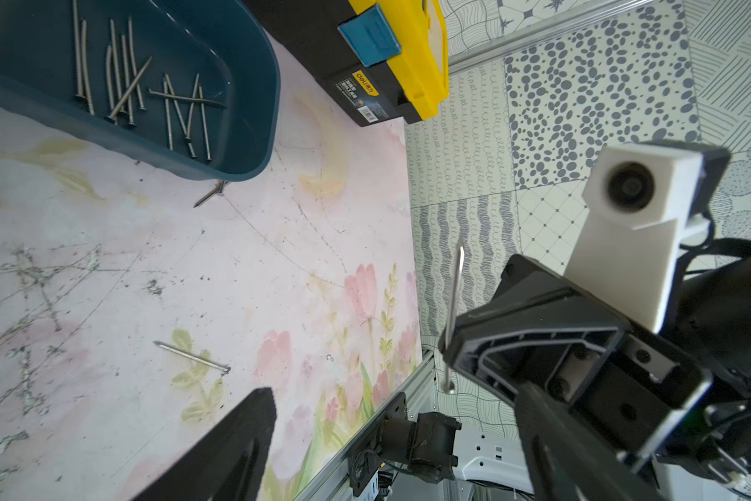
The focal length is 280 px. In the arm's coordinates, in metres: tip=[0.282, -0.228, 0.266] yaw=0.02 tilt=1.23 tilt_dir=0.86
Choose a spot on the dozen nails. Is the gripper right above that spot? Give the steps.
Dozen nails: at (129, 87)
Going straight down, the gripper lands at: (100, 370)
Offset right in the image ≈ -0.037 m, ignoring height (the point only appears right of the landing spot because of the viewpoint)
Offset up in the image ≈ 0.204 m
Image right, in the arm's axes = (cos(yaw), sin(yaw)) = (cos(0.02), sin(0.02)) = (1.000, 0.020)
Image up, in the arm's axes = (-sin(yaw), cos(yaw)) = (-0.020, 1.000)
Move = offset right * image right + offset up * image up = -0.037 * (1.000, 0.020) + 0.204 * (-0.020, 1.000) = (-0.041, 0.203) m
New position = tip + move = (0.282, -0.228) + (-0.041, 0.203) = (0.241, -0.025) m
Length of the move = sqrt((-0.041)^2 + 0.203^2) = 0.207 m
Lined up (within 0.02 m)? 0.207 >= 0.02, so no
